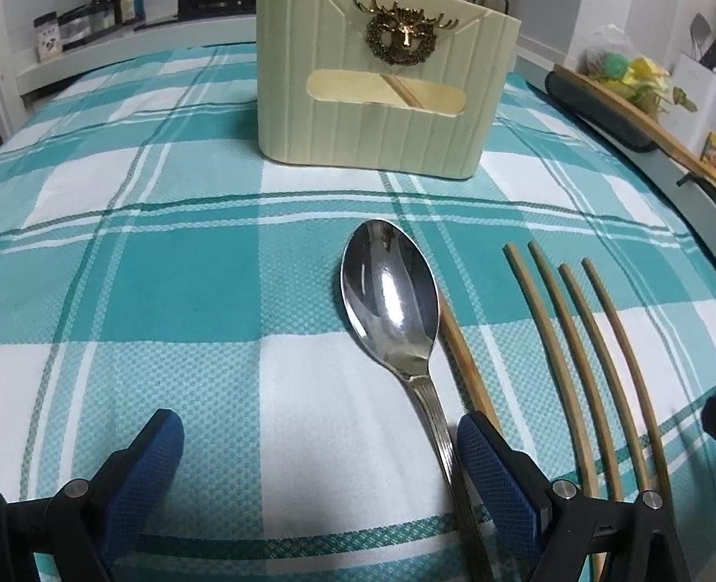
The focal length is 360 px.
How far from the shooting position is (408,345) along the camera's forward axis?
12.7cm

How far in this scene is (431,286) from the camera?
13.9 cm

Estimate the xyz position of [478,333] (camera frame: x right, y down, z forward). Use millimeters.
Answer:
(53, 18, 149)

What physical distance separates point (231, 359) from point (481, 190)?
198 millimetres

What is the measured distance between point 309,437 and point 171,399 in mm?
51

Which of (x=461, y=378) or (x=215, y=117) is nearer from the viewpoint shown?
(x=461, y=378)

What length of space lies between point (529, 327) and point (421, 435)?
0.08 metres

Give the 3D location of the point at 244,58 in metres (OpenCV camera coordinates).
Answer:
(-0.152, -0.342, 0.417)

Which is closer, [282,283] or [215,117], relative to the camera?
[282,283]

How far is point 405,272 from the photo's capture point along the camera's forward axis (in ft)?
0.45

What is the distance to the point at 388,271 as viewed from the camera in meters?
0.13

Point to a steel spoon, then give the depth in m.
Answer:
(390,303), 0.129 m

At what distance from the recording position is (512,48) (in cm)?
16.6

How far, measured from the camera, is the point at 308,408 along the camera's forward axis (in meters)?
0.12

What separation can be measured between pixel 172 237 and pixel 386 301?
11.3 cm

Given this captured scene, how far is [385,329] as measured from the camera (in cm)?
12.6

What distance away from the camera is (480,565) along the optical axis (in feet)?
0.28

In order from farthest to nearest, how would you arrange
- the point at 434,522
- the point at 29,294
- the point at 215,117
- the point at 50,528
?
the point at 215,117 → the point at 29,294 → the point at 434,522 → the point at 50,528
